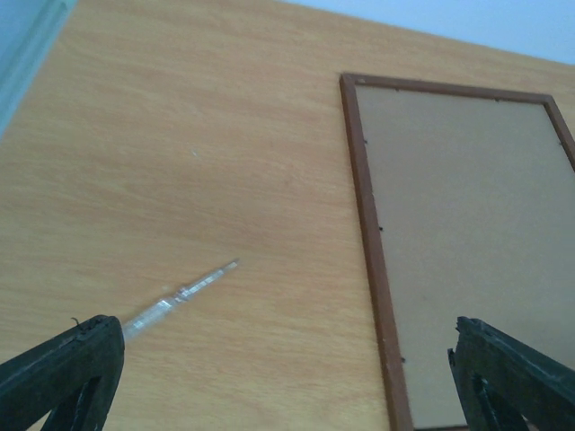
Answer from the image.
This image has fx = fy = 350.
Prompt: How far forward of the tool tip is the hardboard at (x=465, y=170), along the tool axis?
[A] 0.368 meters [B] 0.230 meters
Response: [A]

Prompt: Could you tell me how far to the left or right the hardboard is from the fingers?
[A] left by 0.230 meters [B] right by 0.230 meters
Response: [B]

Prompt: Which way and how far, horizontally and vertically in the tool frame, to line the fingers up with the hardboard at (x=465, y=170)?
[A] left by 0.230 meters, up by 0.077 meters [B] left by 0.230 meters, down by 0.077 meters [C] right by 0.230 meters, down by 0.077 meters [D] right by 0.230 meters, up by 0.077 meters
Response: [C]

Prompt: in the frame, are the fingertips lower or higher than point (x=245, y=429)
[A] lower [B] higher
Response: [B]

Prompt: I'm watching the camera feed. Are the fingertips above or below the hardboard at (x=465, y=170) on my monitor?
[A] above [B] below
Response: [B]

